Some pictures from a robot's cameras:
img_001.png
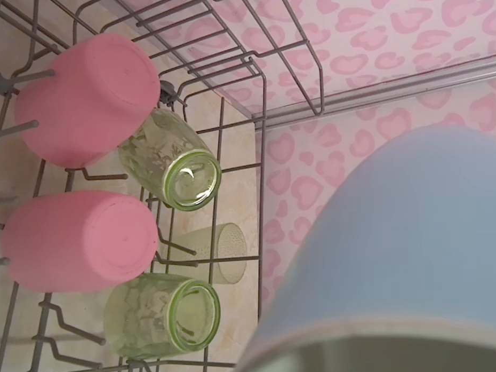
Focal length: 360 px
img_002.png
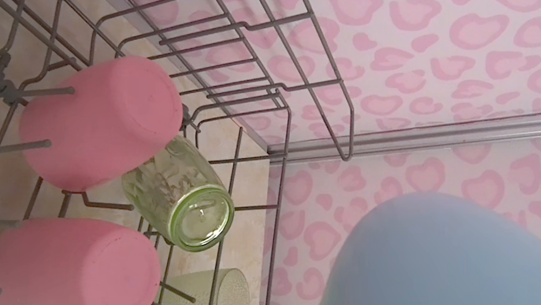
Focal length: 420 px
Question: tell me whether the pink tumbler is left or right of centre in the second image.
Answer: Left

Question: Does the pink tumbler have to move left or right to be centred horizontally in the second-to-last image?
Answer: Right

